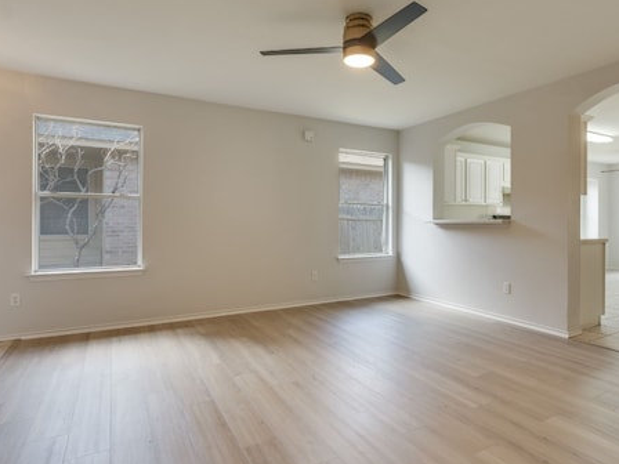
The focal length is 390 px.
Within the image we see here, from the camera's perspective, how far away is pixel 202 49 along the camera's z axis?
331cm

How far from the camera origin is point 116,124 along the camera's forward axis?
14.7 ft

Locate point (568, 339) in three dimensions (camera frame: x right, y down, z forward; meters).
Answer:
(2.50, 1.04, 3.48)

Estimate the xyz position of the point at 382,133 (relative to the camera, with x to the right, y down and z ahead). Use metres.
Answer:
(1.14, -1.52, 5.82)

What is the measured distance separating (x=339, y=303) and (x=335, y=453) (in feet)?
11.4

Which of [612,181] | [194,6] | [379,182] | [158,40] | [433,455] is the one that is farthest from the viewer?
[612,181]

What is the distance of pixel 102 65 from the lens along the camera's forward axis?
3796 millimetres

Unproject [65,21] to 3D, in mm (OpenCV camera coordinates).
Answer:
(-1705, -1504, 2988)

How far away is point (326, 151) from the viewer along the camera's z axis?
5.43 meters

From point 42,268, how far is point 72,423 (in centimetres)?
240

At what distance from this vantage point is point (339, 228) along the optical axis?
5.57 meters

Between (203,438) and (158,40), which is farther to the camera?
(158,40)

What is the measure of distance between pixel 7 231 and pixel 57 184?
607 mm

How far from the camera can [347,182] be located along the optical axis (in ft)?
18.6

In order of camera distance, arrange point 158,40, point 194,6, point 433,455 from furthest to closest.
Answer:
point 158,40, point 194,6, point 433,455

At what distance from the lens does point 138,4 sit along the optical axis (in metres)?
2.69

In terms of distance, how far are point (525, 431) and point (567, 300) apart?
2.04 m

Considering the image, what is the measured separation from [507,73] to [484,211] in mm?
2848

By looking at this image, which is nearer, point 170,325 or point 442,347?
point 442,347

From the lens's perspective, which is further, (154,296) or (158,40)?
(154,296)

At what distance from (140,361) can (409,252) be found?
149 inches

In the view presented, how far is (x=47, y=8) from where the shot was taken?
2.84 m

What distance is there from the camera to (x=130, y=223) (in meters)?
4.61
